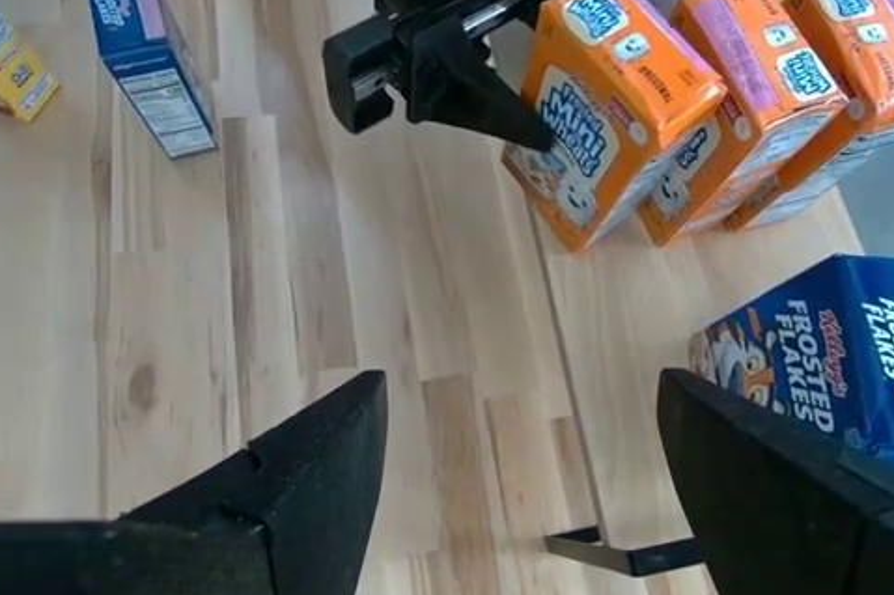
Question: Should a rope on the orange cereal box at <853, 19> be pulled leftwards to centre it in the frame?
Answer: Yes

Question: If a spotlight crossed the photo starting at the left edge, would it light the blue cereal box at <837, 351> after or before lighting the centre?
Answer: After

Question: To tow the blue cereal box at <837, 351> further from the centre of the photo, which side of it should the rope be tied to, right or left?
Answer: Right

